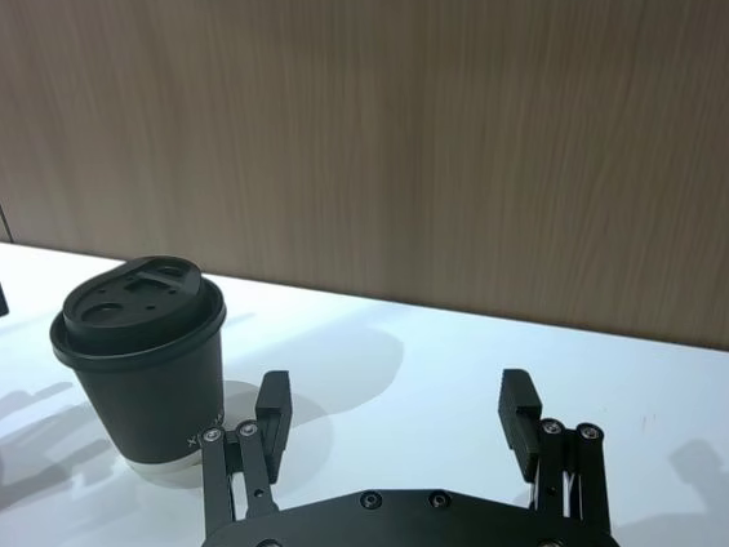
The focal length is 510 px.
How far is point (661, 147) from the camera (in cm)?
33.6
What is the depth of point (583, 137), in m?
0.350
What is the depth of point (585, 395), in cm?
34.6
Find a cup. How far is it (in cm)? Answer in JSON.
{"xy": [143, 356], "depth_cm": 24.2}
